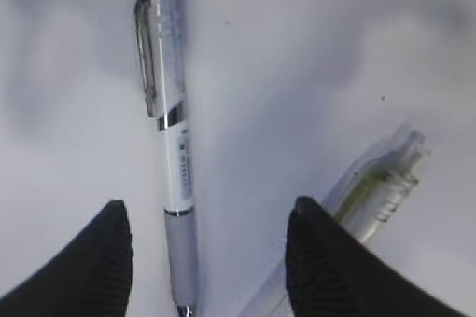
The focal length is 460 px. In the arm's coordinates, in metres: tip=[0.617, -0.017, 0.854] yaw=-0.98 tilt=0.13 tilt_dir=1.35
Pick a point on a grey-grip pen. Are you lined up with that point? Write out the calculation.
Grey-grip pen: pixel (172, 152)
Where the gripper would land: (215, 132)
Error right in the image ≈ -0.016 m
Error up in the image ≈ -0.005 m
Image right, in the arm's axes = (cos(yaw), sin(yaw)) = (cos(-0.98), sin(-0.98)) = (0.557, -0.830)
Image up, in the arm's axes = (-sin(yaw), cos(yaw)) = (0.830, 0.557)
Move = error right × image right + error up × image up = -0.016 × (0.557, -0.830) + (-0.005) × (0.830, 0.557) = (-0.013, 0.010) m
Target = tip + move = (0.617, -0.017) + (-0.013, 0.010) = (0.604, -0.007) m
Distance to move = √((-0.013)² + 0.010²) = 0.016 m
Lined up (within 0.02 m)? 0.016 < 0.02, so yes
